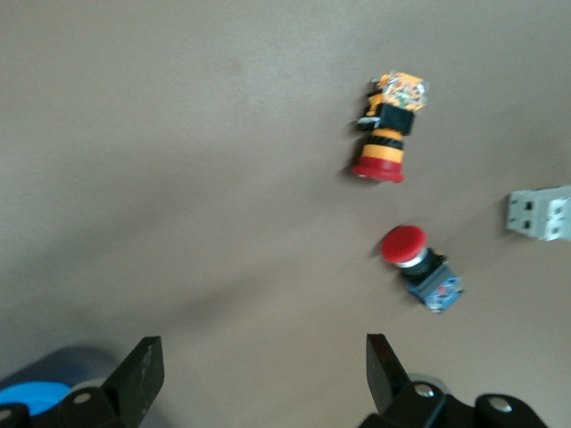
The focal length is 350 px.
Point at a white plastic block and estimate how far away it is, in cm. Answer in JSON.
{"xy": [541, 214], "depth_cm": 29.2}
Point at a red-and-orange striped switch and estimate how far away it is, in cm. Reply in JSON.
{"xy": [385, 137], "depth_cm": 25.2}
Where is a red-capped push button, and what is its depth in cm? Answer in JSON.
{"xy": [419, 265], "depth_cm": 28.1}
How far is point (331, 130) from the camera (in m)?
0.267
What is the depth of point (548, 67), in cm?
30.1
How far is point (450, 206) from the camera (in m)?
0.310
